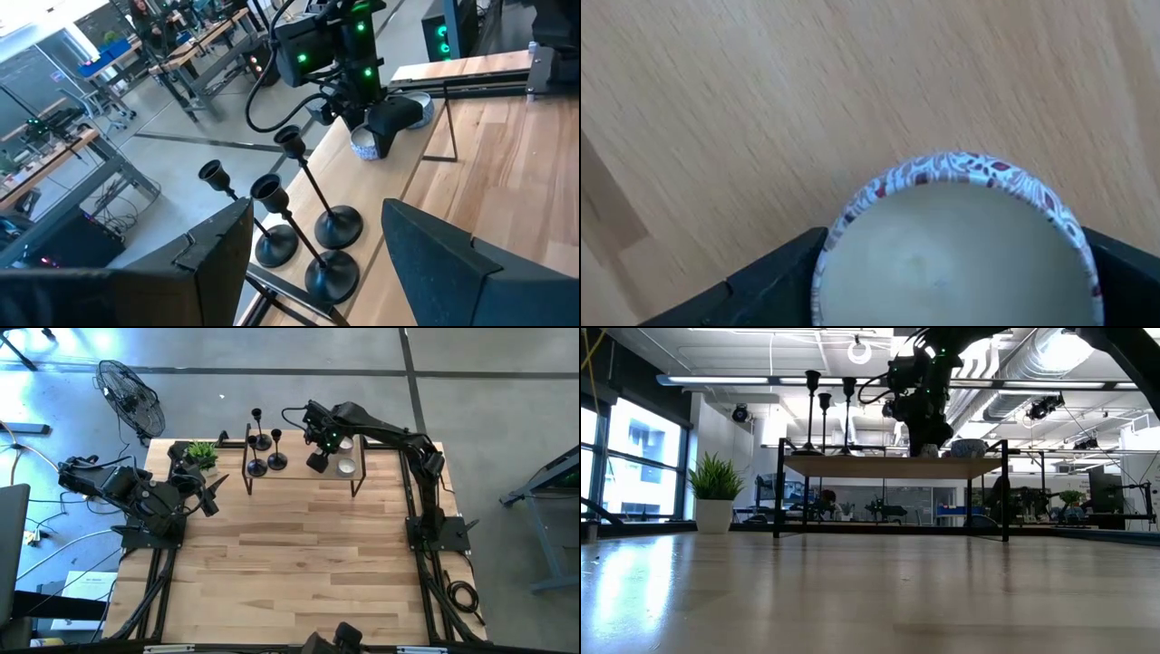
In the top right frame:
### What is the direct line distance between point x=1082, y=165 and the round tealight cup at x=955, y=280?
[a] 3.4 cm
[b] 4.8 cm
[b]

### What is the direct line distance between the round wall at x=832, y=248 and point x=765, y=24?
[a] 6.0 cm
[b] 12.2 cm
[c] 8.6 cm
[a]

### What is the direct line distance between point x=998, y=280 and point x=678, y=247?
[a] 8.7 cm
[b] 14.3 cm
[a]

